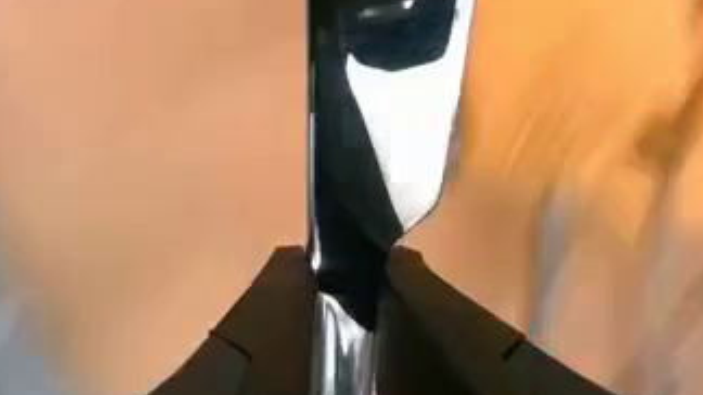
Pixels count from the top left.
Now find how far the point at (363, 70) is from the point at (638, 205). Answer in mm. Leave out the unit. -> 330
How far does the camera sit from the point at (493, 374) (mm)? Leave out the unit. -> 69
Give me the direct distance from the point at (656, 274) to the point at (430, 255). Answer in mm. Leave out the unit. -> 210
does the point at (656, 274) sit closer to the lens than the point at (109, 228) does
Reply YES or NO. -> NO.
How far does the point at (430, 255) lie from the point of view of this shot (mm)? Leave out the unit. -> 286
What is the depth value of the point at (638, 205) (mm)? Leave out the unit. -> 382
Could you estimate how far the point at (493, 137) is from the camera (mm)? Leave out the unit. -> 274
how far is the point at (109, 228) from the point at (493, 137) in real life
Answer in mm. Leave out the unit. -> 152
